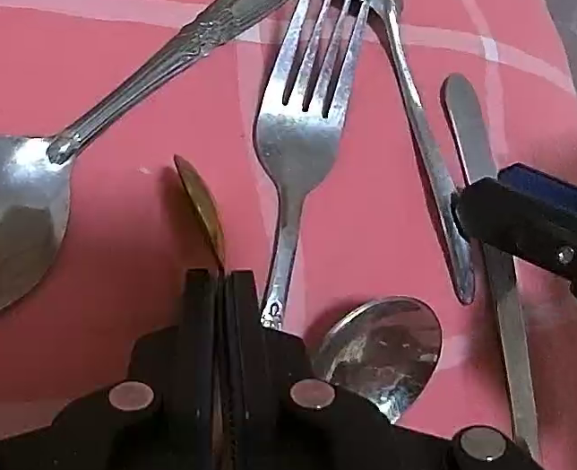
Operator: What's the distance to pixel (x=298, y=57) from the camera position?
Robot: ~6.2 inches
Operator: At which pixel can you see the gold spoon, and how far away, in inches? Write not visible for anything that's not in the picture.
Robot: (x=198, y=204), 5.1 inches
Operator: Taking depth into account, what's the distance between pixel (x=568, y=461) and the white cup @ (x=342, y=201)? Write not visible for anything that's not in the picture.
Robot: not visible
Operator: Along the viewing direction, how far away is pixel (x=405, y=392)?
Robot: ~5.8 inches
